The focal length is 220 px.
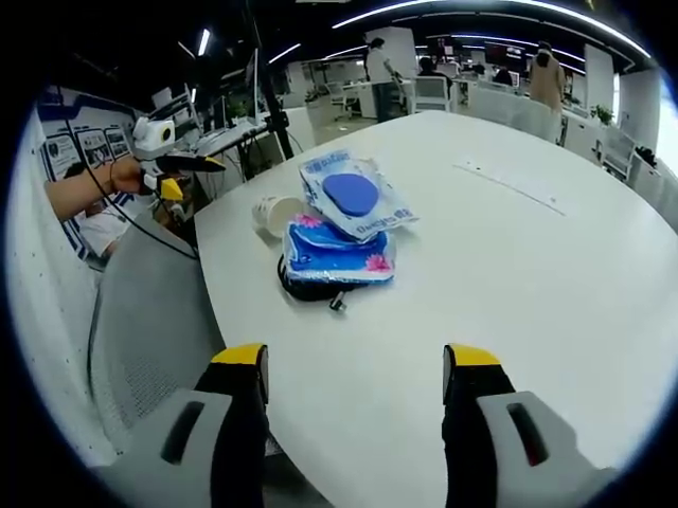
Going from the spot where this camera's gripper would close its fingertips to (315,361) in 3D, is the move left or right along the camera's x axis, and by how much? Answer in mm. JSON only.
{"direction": "left", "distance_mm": 50}

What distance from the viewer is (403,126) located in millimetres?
769

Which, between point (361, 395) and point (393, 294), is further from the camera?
point (393, 294)

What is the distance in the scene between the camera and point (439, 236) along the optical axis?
31.5cm

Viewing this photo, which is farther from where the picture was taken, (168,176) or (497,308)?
(168,176)

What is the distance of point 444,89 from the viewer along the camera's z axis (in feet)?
6.66

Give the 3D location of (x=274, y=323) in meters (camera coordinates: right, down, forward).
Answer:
(-0.096, 0.096, 0.257)

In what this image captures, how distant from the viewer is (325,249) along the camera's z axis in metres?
0.28

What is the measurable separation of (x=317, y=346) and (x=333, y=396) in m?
0.06

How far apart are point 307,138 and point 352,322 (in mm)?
2110

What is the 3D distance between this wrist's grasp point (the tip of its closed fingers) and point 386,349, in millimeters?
102

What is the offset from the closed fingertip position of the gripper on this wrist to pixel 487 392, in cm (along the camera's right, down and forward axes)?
(3.9, -0.1, -6.9)

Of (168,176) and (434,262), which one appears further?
(168,176)

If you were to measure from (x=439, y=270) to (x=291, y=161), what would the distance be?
578 millimetres

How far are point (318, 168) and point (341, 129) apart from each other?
12.126 feet

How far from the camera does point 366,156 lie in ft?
1.90

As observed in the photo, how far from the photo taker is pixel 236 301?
0.29 m

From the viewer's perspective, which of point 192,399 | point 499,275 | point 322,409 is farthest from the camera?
point 499,275

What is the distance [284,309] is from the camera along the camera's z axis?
0.887 feet

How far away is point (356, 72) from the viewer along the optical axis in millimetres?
4079

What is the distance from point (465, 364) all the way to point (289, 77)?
5891 millimetres

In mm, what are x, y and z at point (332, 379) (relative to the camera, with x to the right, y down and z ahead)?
(-20, 135, 198)

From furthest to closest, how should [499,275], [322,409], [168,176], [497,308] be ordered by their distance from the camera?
[168,176] → [499,275] → [497,308] → [322,409]

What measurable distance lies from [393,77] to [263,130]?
11.079 ft

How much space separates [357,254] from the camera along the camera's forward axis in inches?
11.17

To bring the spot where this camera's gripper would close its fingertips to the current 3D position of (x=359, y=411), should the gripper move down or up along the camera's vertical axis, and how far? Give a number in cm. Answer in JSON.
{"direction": "down", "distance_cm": 10.1}

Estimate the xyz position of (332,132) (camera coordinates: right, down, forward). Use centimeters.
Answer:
(-33.1, -196.6, 348.3)
